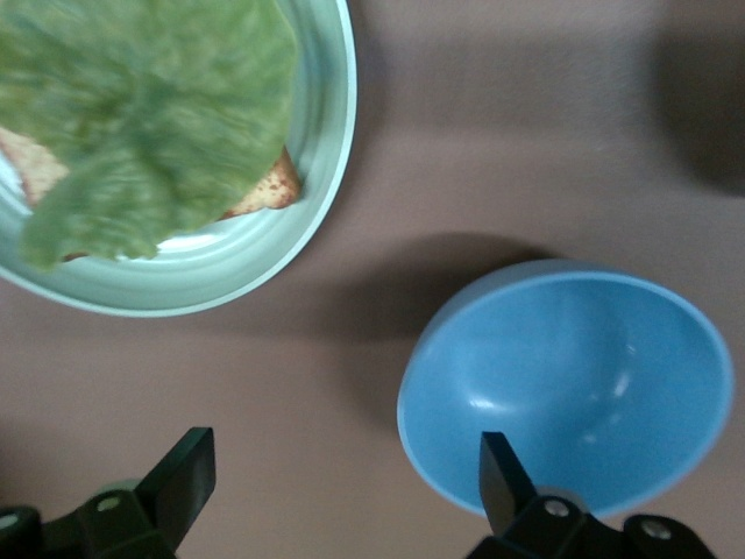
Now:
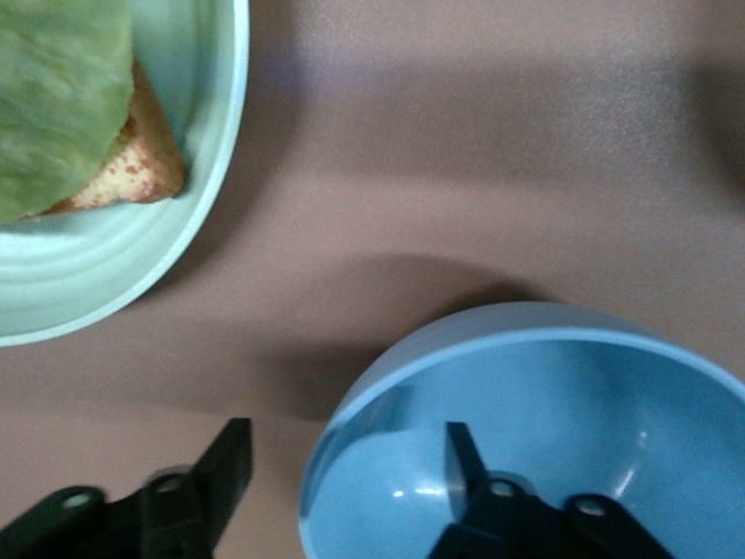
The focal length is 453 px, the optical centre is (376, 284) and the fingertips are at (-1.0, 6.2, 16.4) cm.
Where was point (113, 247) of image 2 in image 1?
[246, 240]
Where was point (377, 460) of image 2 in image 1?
[448, 381]
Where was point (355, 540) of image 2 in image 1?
[437, 438]
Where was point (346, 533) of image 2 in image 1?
[431, 434]
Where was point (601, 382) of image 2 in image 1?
[598, 313]
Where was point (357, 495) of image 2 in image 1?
[437, 407]
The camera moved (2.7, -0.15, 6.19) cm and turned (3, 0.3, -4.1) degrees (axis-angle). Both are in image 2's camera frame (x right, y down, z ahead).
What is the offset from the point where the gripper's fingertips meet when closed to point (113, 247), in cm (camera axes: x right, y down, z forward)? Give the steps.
In image 1: (246, 240)
Lens distortion: small
Corrected for the turn = (246, 240) rotated by (-3, -0.3, 4.1) degrees = (247, 255)
Shift in x = 247 - 113 = 134 px
Pixels from centre = 247 - 376 = -129 px
Depth = (focal length * move right - pixels from centre * move ahead) / shift = (453 * 2.7 - (-129) * 6.19) / 134 = (1223.1 - (-798.51)) / 134 = 2021.61 / 134 = 15.1 cm
Right of the camera = (x - centre x) * depth / focal length = (113 - 376) * 15.1 / 453 = -8.8 cm
Down from the camera = (y - centre y) * depth / focal length = (247 - 284) * 15.1 / 453 = -1.2 cm
From the fingertips = (right, down, depth) - fingertips = (-8.8, -1.2, 15.1) - (-1.0, 6.2, 16.4) = (-7.8, -7.4, -1.3) cm
Would closing now pinch that exact spot? no
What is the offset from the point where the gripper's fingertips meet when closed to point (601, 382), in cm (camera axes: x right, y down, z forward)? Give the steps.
In image 1: (598, 313)
Lens distortion: small
Corrected for the turn = (598, 313) rotated by (-3, -0.3, 4.1) degrees = (593, 353)
Shift in y = 353 - 382 = -29 px
Pixels from centre = 353 - 284 = 69 px
Depth = (focal length * move down - pixels from centre * move ahead) / shift = (453 * (-0.15) - 69 * 6.19) / (-29) = (-67.95 - 427.11) / (-29) = -495.06 / (-29) = 17.1 cm
Right of the camera = (x - centre x) * depth / focal length = (601 - 376) * 17.1 / 453 = 8.5 cm
Down from the camera = (y - centre y) * depth / focal length = (382 - 284) * 17.1 / 453 = 3.7 cm
From the fingertips = (right, down, depth) - fingertips = (8.5, 3.7, 17.1) - (-1.0, 6.2, 16.4) = (9.5, -2.5, 0.7) cm
Would closing now pinch that exact spot? no
